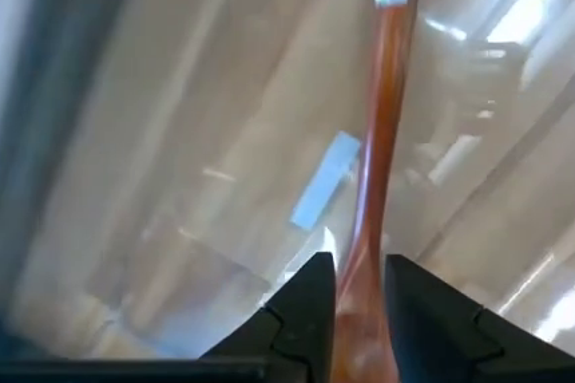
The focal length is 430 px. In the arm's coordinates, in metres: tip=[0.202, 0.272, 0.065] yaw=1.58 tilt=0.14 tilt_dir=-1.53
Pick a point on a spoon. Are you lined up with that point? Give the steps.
Spoon: pixel (387, 151)
Where the gripper would land: (369, 185)
Offset right in the picture ≈ 0.006 m
Offset up in the picture ≈ 0.013 m
Picture right, in the arm's axes = (cos(yaw), sin(yaw)) = (cos(1.58), sin(1.58)) = (-0.009, 1.000)
Picture up, in the arm's axes = (-sin(yaw), cos(yaw)) = (-1.000, -0.009)
Move = offset right * picture right + offset up * picture up = 0.006 * (-0.009, 1.000) + 0.013 * (-1.000, -0.009) = (-0.013, 0.006) m
Target = tip + move = (0.202, 0.272) + (-0.013, 0.006) = (0.189, 0.278) m
Distance to move = sqrt((-0.013)^2 + 0.006^2) = 0.014 m
Lined up (within 0.02 m)? 0.014 < 0.02, so yes
